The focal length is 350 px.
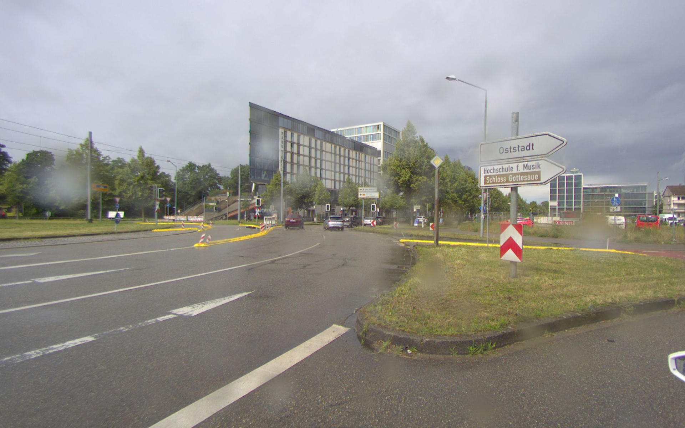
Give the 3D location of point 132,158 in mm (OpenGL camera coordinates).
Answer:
(-36309, 9608, -60017)

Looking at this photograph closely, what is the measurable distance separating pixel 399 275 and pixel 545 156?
3.80 metres

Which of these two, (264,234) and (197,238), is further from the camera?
(264,234)

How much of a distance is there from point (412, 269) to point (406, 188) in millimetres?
45746

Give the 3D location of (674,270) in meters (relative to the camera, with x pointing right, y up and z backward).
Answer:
(8.12, -1.27, -8.65)

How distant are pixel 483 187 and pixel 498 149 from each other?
88cm

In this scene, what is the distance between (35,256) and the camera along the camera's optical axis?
371 inches

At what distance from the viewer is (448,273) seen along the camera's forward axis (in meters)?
7.60

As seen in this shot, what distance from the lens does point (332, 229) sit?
3400cm

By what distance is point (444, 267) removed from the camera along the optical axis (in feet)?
27.3

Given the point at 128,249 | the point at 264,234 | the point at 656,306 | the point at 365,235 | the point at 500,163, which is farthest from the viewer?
the point at 365,235

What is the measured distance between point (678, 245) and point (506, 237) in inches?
687

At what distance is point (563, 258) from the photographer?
10.6 m

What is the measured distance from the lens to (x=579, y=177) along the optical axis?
6.54 m

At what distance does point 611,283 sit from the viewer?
22.0 feet

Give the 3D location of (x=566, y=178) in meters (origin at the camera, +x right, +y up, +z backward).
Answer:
(4.20, 0.70, -6.66)

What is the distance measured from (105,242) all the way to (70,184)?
181 feet

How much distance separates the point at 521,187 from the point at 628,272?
332 centimetres

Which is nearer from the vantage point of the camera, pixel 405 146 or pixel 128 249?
pixel 128 249

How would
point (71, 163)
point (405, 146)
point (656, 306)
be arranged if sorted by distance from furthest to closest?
point (71, 163) → point (405, 146) → point (656, 306)

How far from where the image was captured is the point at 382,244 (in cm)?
3215

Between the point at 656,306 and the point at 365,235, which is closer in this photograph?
the point at 656,306

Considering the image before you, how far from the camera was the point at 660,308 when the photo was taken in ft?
18.7
